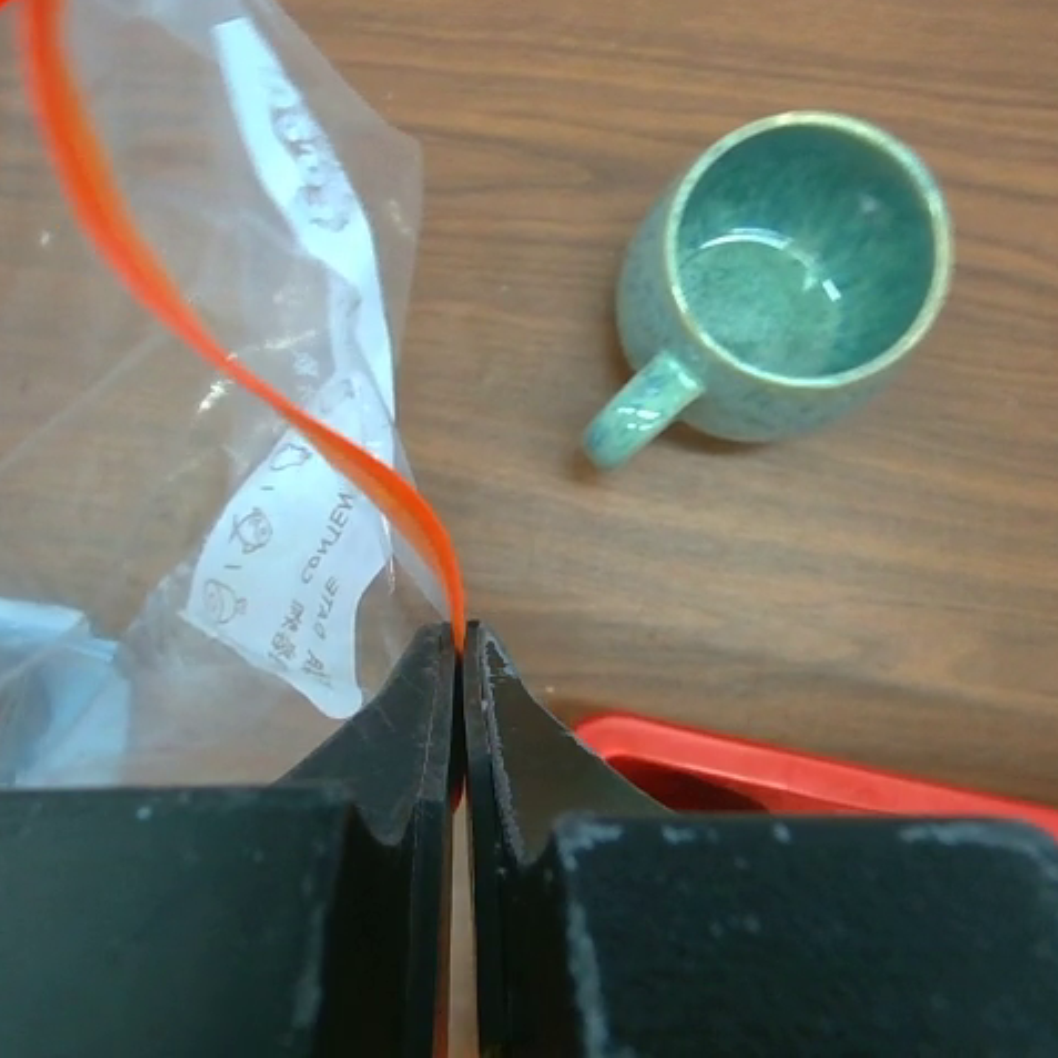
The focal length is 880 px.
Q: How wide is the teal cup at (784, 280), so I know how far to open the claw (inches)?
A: 4.2
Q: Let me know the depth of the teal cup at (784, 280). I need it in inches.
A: 13.9
